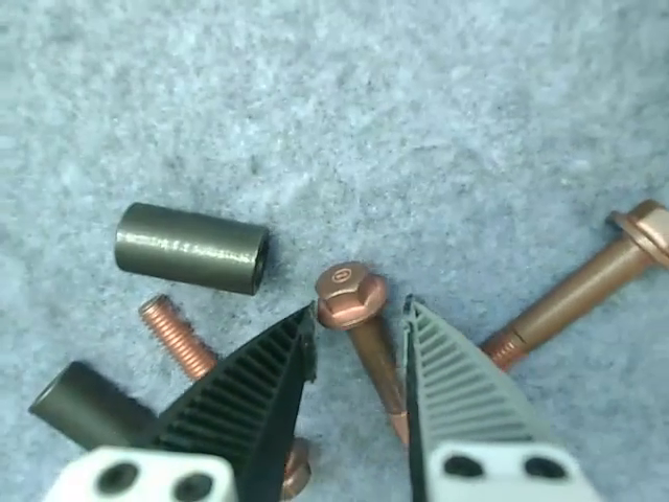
What's the distance between the spot at pixel (245,315) and the flat-lying bolt near (368,350)? Reply in plain English. Approximately 3.8 cm.
What depth does the camera see the spot at pixel (630,321) at? Reply in plain English. I'd say 13.0 cm.
Please compute the straight-line distance between the spot at pixel (630,321) and the spot at pixel (136,297). Reply in plain English. Around 13.8 cm.
The flat-lying bolt near (368,350) — depth? Reply in plain English. Roughly 12.3 cm from the viewpoint.
How far is the spot at pixel (215,154) from me, looking through this camera? Reply in plain English. 11.7 cm from the camera.
